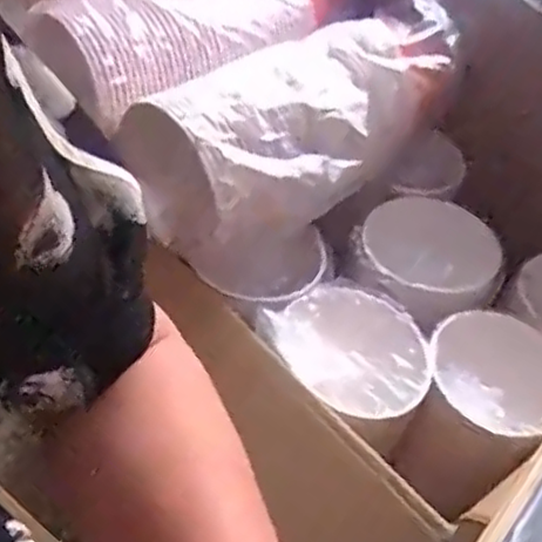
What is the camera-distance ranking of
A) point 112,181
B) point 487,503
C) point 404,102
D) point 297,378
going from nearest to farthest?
point 112,181 < point 487,503 < point 297,378 < point 404,102

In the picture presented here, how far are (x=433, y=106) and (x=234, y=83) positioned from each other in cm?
35.6

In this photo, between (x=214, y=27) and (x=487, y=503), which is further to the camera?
(x=214, y=27)

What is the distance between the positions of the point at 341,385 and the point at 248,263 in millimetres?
169

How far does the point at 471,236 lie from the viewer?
36.36 inches

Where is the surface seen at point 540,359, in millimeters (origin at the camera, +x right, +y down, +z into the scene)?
(285, 95, 828)

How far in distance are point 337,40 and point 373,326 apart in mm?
307

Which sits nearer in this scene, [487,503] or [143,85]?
[487,503]

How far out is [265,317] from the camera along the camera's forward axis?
782 millimetres

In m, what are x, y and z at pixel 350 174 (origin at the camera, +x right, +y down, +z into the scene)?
(0.081, -0.100, 0.807)

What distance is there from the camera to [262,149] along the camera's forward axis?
73.5 centimetres

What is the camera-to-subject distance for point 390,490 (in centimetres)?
69.5

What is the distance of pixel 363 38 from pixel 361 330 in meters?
0.315

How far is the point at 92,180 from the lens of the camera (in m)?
0.330

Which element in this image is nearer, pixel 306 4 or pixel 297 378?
pixel 297 378

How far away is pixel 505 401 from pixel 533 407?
2.8 centimetres

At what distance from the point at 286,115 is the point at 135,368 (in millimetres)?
480

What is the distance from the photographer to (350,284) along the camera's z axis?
0.846 meters

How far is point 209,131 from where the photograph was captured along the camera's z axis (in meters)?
0.716

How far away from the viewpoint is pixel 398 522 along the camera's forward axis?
27.22 inches

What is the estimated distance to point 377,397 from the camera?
754 mm

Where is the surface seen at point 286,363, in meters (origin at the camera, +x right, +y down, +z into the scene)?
(0.016, 0.092, 0.759)

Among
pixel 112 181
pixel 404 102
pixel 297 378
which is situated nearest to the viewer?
pixel 112 181
